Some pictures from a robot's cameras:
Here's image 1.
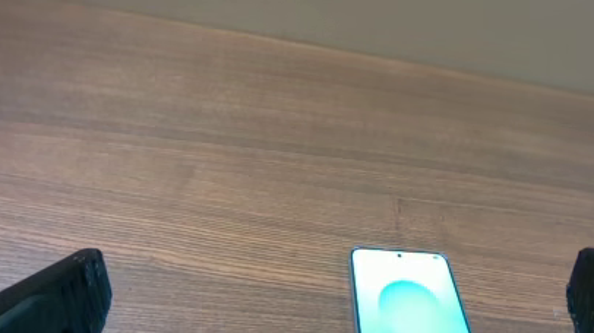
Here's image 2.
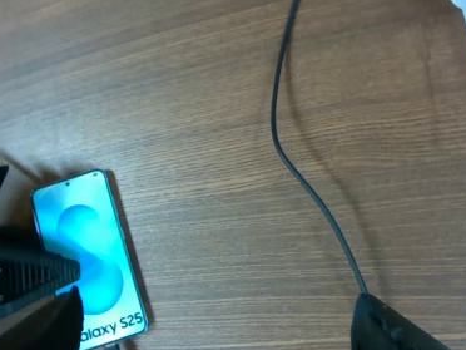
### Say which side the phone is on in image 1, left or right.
right

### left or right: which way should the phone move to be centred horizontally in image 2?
right

